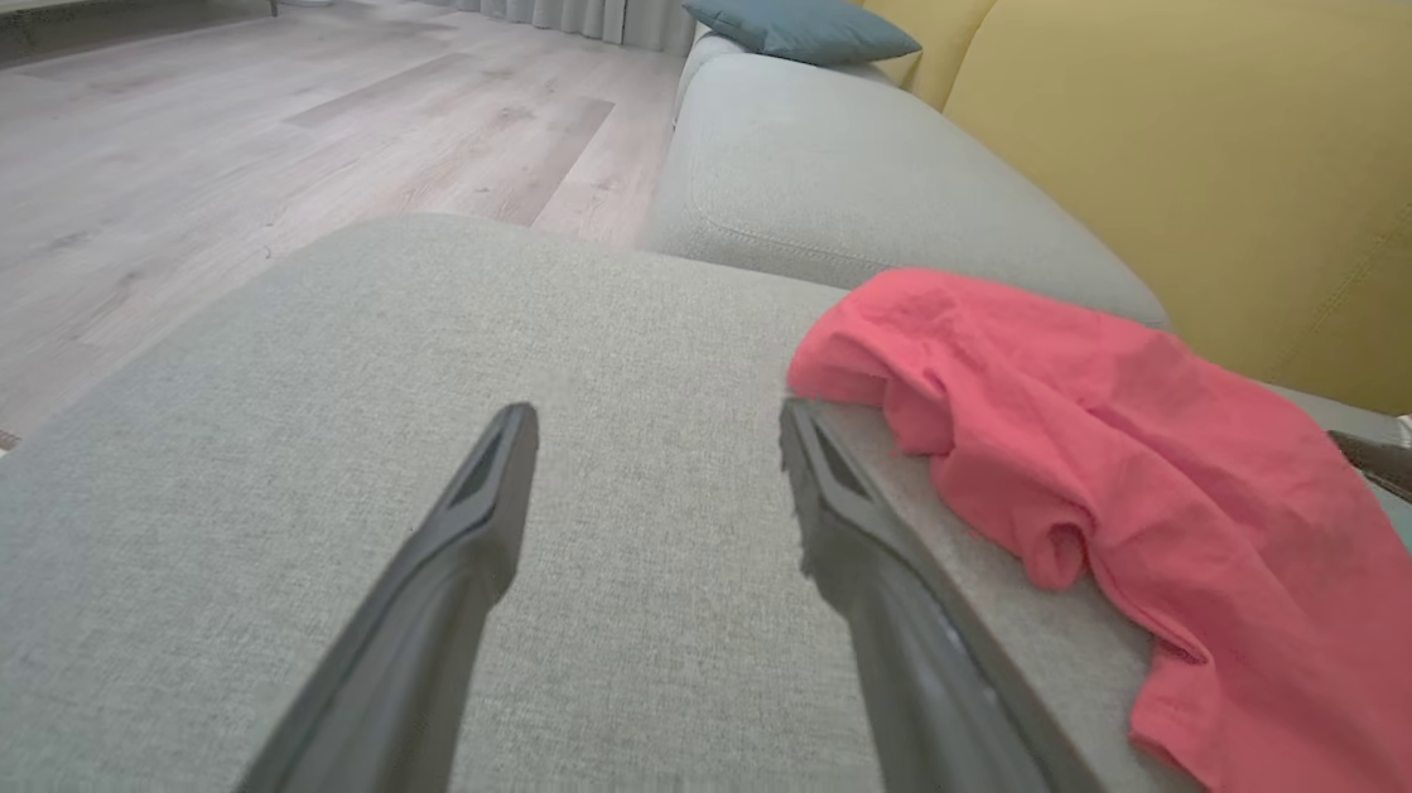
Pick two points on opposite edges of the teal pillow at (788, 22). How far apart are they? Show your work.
Physical span ≈ 65.3 cm
Opposite edges: (687, 1), (919, 50)
Span in pixels = √((919 - 687)² + (50 - 1)²) = 237 px
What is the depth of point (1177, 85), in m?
0.760
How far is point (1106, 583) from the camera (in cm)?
21.8
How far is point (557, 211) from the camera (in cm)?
138.1
